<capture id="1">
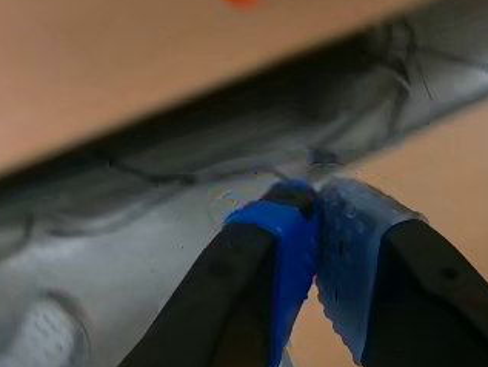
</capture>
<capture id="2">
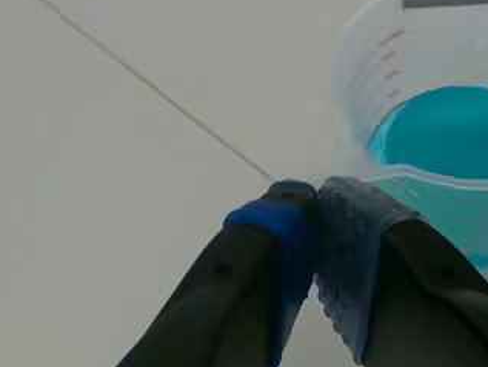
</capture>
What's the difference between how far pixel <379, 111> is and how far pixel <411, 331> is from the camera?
0.165 metres, approximately.
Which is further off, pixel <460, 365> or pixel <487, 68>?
Pixel <487, 68> is the more distant one.
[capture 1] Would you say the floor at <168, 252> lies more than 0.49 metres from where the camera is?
yes
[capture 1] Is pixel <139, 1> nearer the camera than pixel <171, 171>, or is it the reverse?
Looks like pixel <139, 1>.
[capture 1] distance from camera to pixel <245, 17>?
Its depth is about 0.390 metres.
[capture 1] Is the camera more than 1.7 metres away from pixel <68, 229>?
no
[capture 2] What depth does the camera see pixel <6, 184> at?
It's 0.329 metres away.
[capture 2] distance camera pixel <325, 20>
Around 0.326 metres.
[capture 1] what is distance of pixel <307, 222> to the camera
0.120 metres, roughly.
